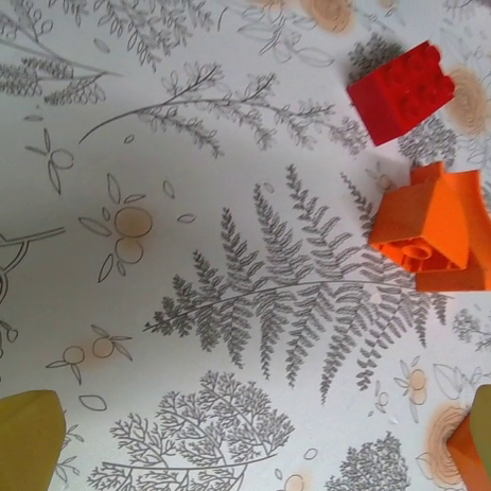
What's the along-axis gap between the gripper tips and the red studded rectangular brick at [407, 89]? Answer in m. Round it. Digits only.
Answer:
0.14
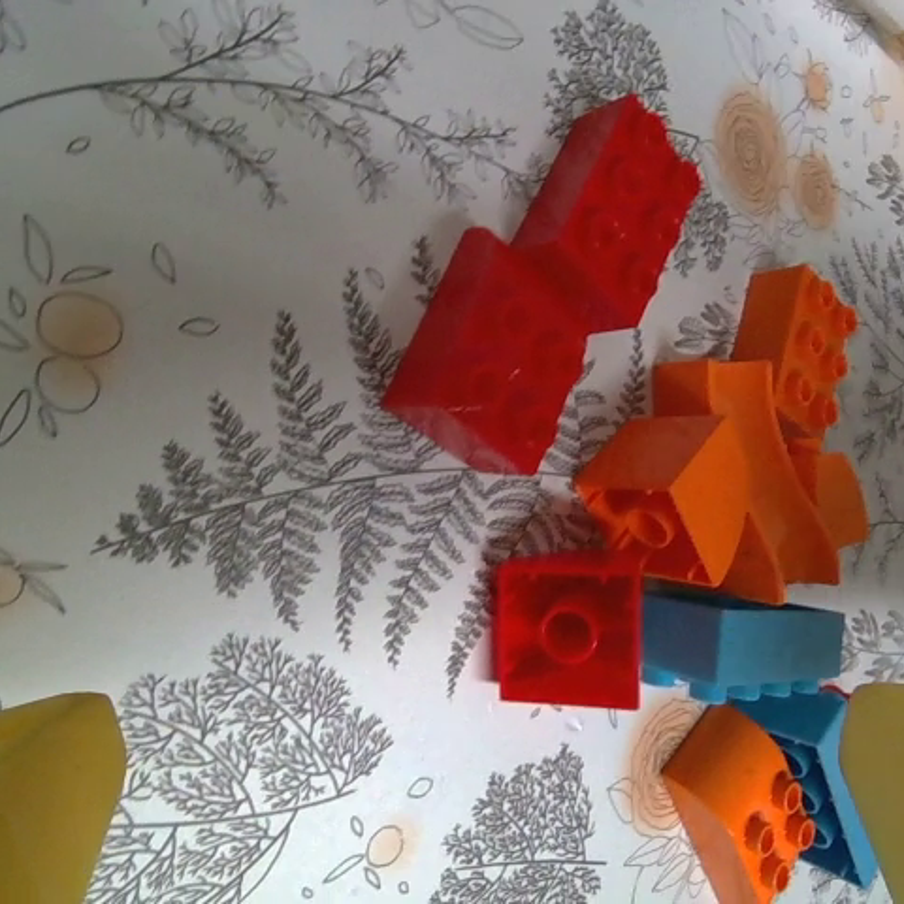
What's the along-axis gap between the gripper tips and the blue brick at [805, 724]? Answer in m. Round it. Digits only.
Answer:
0.09
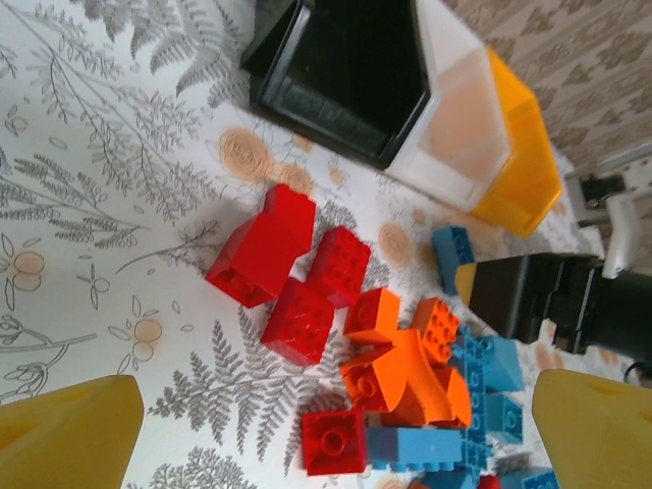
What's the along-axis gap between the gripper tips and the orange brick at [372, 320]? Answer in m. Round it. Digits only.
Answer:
0.14
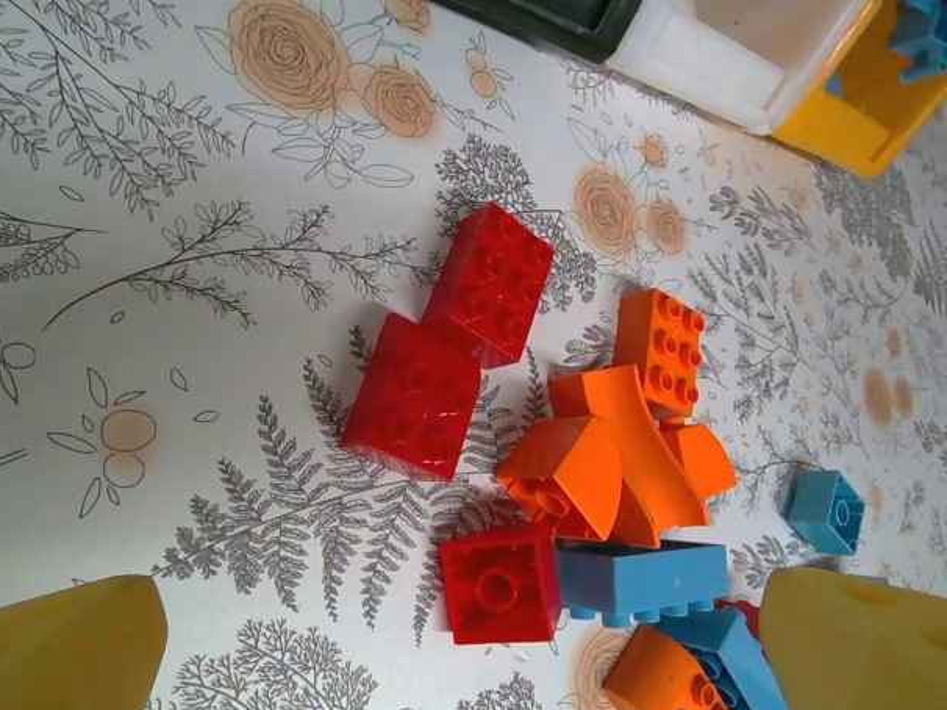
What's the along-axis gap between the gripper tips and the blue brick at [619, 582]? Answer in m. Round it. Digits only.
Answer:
0.08
